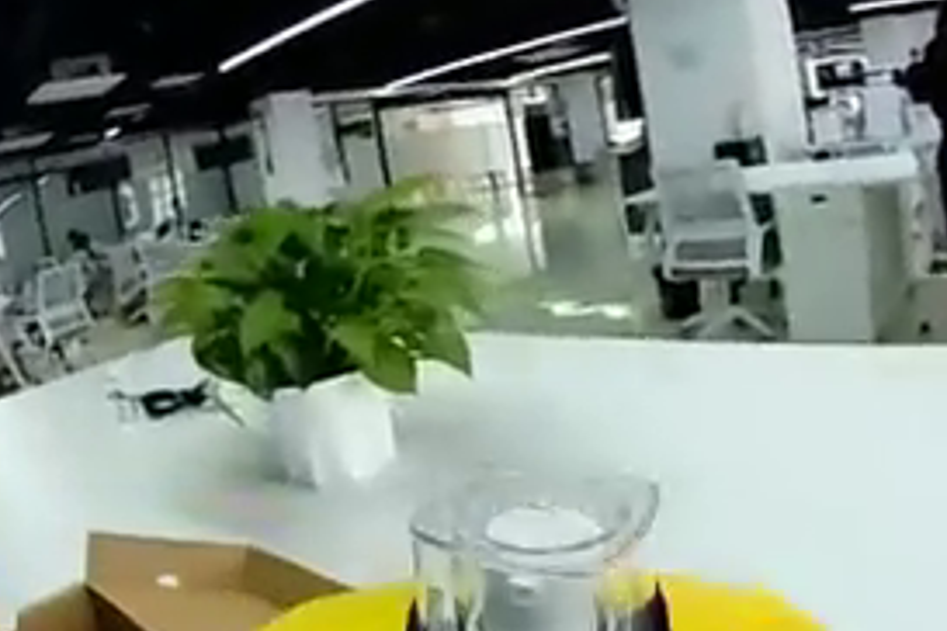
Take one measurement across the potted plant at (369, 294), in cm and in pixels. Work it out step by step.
True size ≈ 28.0 cm
Endpoints: (250, 393), (450, 227)
Size in pixels = √((450 - 250)² + (393 - 227)²) = 260 px
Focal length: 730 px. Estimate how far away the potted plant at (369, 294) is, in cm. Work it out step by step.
Depth = focal length · true size / size in pixels = 730 · 28.0 / 260 = 78.6 cm
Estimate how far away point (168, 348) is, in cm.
166.9
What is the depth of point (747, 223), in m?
3.236
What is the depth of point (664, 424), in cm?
79.7
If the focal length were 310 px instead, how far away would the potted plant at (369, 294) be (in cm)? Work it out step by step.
Depth = focal length · true size / size in pixels = 310 · 28.0 / 260 = 33.4 cm
